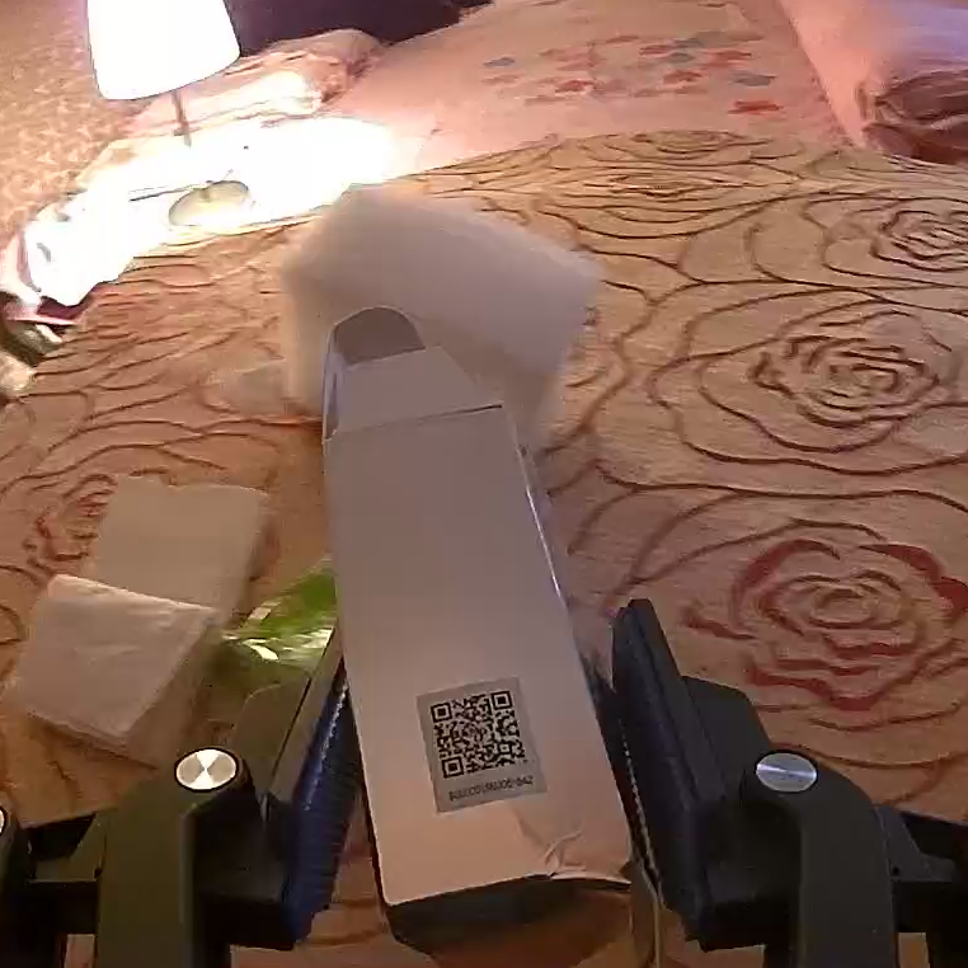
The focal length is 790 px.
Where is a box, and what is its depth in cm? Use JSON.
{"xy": [501, 831], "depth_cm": 8.1}
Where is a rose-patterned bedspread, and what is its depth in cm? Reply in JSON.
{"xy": [966, 469], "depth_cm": 20.1}
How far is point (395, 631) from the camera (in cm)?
10.2
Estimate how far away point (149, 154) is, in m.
1.060
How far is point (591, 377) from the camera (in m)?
0.260
